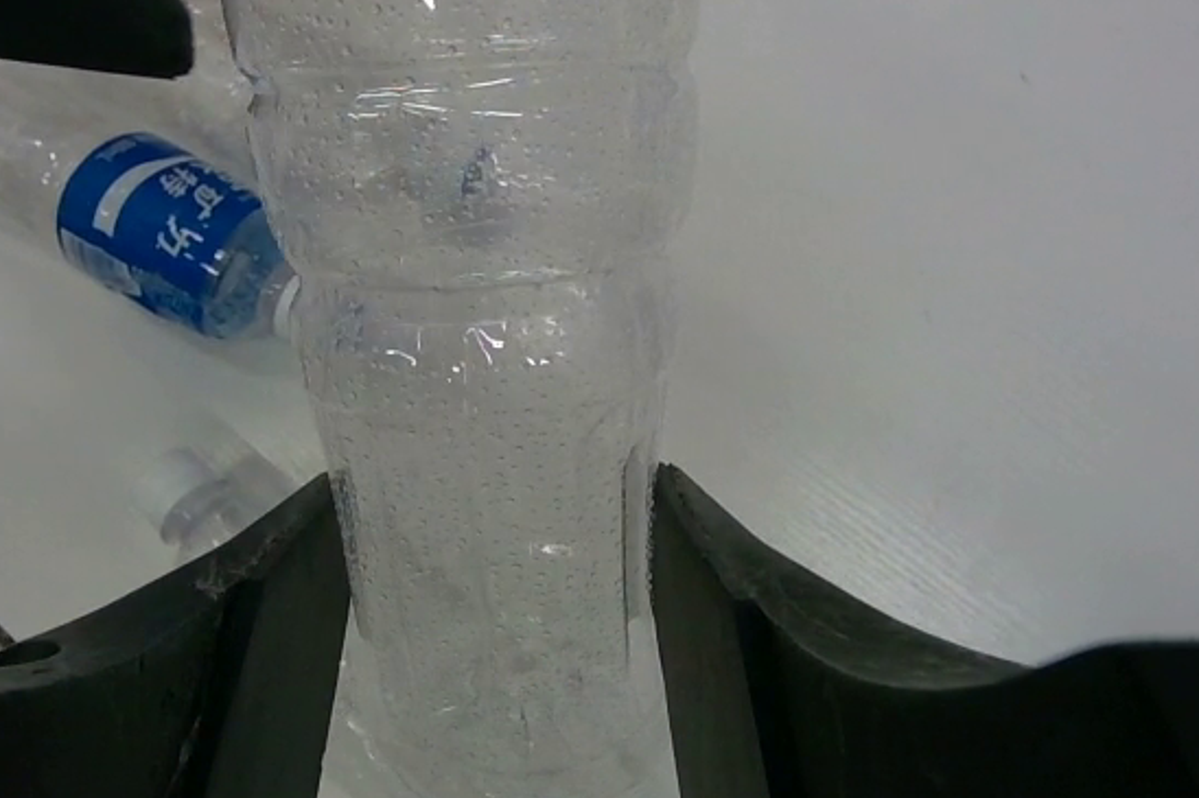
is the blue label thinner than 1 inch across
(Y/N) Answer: N.
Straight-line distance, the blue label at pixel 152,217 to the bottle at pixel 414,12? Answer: 9.0 inches.
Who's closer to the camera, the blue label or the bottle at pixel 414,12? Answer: The bottle.
